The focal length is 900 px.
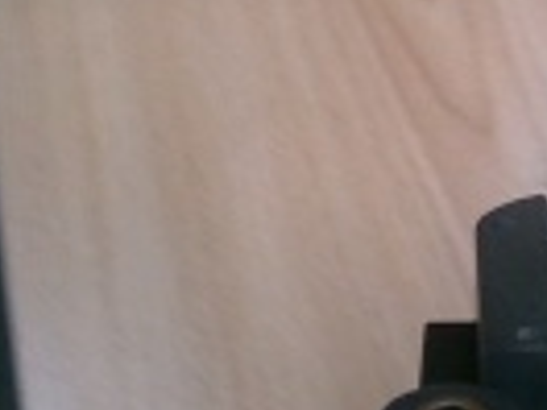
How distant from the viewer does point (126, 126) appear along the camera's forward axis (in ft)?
0.670

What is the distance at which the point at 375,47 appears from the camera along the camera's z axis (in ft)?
0.657

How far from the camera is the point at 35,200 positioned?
20.0cm

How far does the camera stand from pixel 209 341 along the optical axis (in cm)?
17.5

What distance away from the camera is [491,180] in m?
0.177

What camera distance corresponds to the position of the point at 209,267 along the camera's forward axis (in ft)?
0.599

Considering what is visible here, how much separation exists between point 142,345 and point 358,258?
4.3 cm

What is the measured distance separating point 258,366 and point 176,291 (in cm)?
2.3

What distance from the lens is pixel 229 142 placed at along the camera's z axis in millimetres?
196

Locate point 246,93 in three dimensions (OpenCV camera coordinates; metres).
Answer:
(-0.005, -0.024, 0.201)

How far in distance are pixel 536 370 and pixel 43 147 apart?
15.2cm

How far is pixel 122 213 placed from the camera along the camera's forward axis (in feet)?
0.634

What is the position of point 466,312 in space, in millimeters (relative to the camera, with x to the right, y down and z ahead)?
(36, 20, 165)

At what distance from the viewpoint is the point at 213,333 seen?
0.175m

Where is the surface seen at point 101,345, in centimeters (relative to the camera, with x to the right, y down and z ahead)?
(-3.1, 2.6, 18.0)
